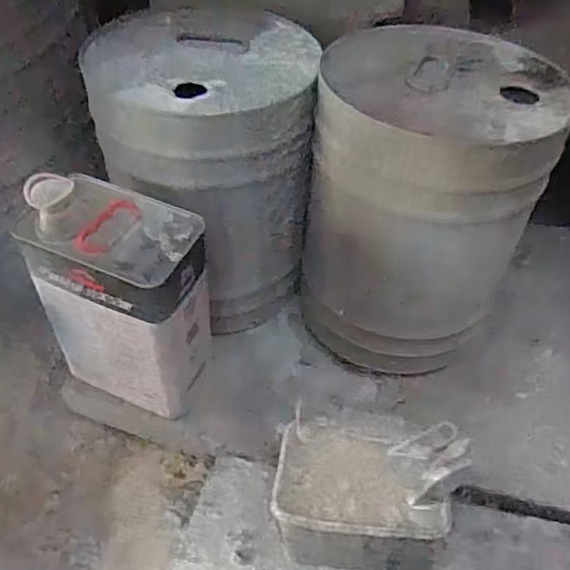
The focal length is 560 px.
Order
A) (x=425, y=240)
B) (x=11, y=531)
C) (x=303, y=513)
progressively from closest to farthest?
(x=303, y=513) < (x=425, y=240) < (x=11, y=531)

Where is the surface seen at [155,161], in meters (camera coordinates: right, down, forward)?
(-0.138, -0.131, 0.594)

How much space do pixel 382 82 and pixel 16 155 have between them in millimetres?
457

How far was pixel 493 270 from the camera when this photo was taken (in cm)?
59.2

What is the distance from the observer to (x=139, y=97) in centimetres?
55.2

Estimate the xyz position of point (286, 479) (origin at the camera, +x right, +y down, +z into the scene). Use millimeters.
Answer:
(2, 181, 519)

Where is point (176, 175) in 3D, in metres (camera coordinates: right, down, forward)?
(-0.114, -0.115, 0.587)

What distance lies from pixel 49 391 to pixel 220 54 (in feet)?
1.617

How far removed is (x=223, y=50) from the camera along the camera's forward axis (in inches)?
24.81

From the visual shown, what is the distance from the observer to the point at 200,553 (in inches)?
22.55

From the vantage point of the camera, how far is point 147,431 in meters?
0.698

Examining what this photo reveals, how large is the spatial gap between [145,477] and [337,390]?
0.267m

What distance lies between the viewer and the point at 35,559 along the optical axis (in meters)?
0.635

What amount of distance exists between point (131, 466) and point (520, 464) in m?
0.472

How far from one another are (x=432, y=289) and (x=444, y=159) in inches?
6.15

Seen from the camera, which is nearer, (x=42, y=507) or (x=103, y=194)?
(x=103, y=194)

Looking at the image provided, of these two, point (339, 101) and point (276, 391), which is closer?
point (339, 101)

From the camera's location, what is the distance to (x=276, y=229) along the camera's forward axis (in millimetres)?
674

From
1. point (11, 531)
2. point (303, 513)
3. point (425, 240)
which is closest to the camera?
point (303, 513)

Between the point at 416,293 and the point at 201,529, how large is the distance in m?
0.345

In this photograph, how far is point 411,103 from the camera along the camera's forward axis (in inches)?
21.02

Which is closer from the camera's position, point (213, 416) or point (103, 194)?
point (103, 194)

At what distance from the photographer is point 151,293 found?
0.515 m
